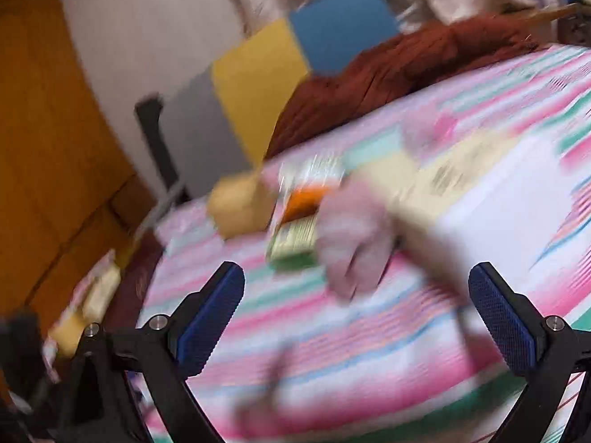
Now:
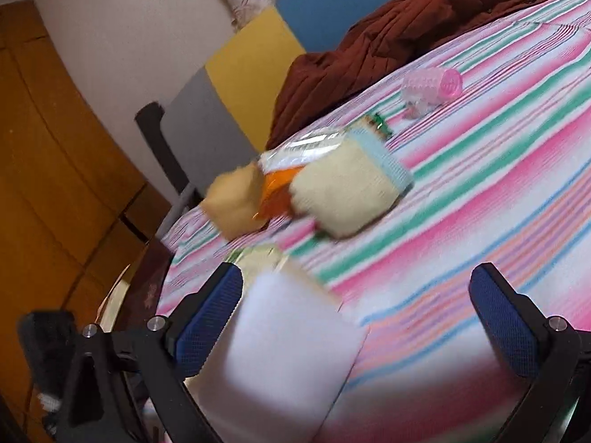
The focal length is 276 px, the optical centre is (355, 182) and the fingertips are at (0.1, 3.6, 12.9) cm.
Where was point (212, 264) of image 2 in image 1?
[208, 260]
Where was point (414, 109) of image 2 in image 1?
[409, 144]
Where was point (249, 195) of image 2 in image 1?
[252, 201]
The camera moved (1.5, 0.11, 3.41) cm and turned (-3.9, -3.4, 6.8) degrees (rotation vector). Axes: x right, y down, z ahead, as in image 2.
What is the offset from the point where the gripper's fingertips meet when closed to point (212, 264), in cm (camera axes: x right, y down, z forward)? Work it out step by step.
In image 1: (208, 260)
Lens distortion: noticeable, but triangulation still works here
With the camera's turn undone = (208, 260) rotated by (3.9, 3.4, -6.8) degrees = (239, 253)
Parallax in x = 239 − 212 = 27 px
Pixels from centre = 239 − 355 = -116 px
Depth = (focal length × move right − pixels from centre × move ahead) ÷ parallax = (276 × 1.5 − (-116) × 3.41) ÷ 27 = (414 − (-395.56)) ÷ 27 = 809.56 ÷ 27 = 30.0 cm
Right of the camera ≈ -17.8 cm
Down from the camera ≈ 10.2 cm
From the fingertips = (right, down, depth) − fingertips = (-17.8, 10.2, 30.0) − (0.1, 3.6, 12.9) = (-17.9, 6.6, 17.1) cm
If I closed now, would that point be between the fingertips? no
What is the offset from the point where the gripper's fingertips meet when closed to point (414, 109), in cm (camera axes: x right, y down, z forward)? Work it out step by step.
In image 1: (409, 144)
Lens distortion: small
With the camera's turn undone = (409, 144) rotated by (3.9, 3.4, -6.8) degrees = (421, 117)
Parallax in y = 117 − 109 = 8 px, too small to triangulate
Estimated depth ≈ 27.8 cm
Right of the camera ≈ 6.2 cm
Down from the camera ≈ -7.7 cm
From the fingertips = (right, down, depth) − fingertips = (6.2, -7.7, 27.8) − (0.1, 3.6, 12.9) = (6.1, -11.3, 14.9) cm
If I closed now, would that point be between the fingertips? no
